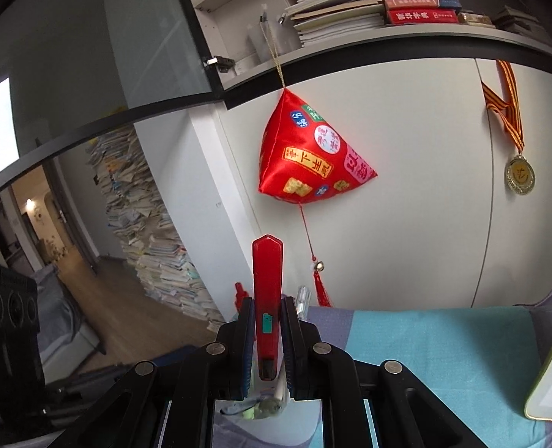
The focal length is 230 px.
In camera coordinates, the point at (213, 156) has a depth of 19 in.
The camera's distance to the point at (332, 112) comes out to 14 in.
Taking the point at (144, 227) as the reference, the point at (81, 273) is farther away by 61 in.
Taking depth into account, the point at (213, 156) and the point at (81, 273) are 137 in apart.
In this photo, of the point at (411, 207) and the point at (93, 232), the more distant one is the point at (93, 232).
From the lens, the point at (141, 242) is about 42 in away.
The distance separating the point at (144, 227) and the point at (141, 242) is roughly 6 in.
